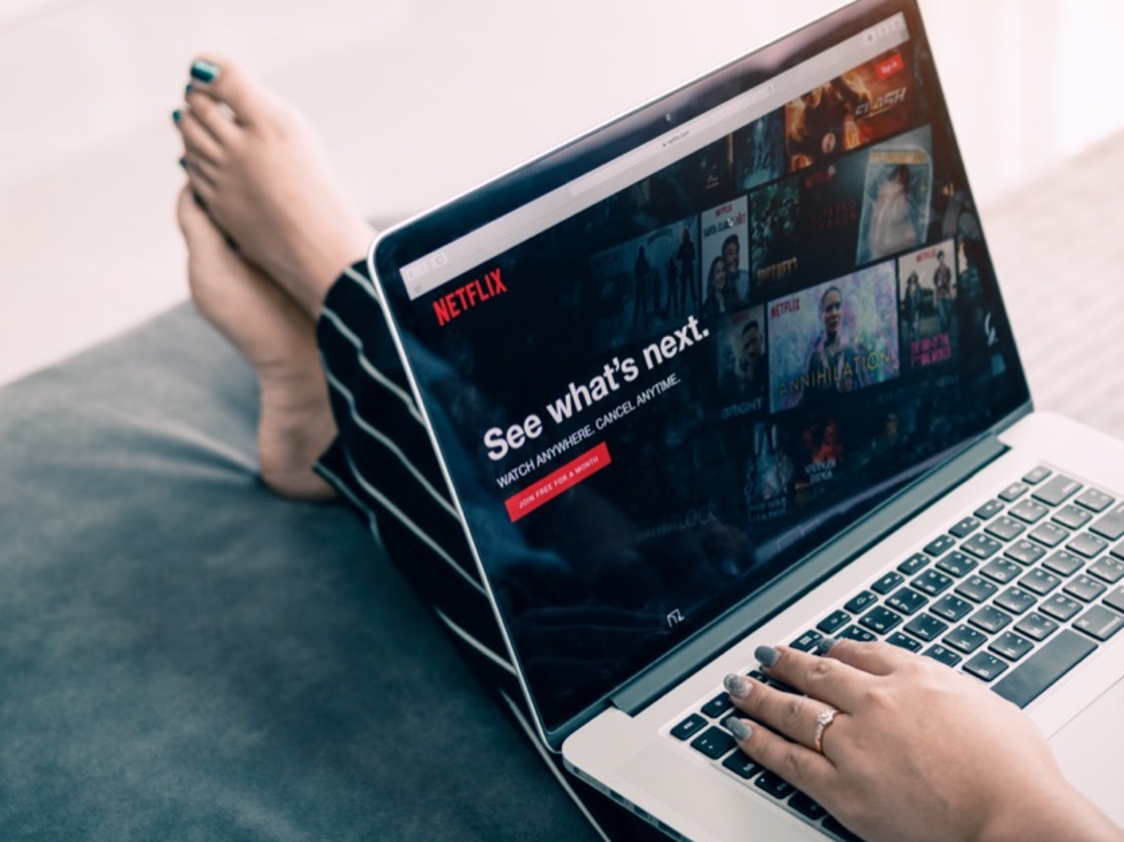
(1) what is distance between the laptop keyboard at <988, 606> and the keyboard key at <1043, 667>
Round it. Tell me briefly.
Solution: Straight line: 0.05m.
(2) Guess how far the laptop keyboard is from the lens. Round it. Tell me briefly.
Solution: I'd estimate 1.04m.
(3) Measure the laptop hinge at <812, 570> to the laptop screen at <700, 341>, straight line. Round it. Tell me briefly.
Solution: Just about 0.13m.
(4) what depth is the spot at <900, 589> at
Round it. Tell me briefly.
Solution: About 1.06m.
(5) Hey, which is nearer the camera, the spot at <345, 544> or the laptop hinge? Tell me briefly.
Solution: It looks like the laptop hinge is nearer.
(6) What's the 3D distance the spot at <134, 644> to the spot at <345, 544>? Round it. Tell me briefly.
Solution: Somewhere around 0.14m.
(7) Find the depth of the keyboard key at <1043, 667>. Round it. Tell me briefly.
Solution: Roughly 1.00m from the viewpoint.
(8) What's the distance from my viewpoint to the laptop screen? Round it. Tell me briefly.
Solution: 1.05m from the camera.
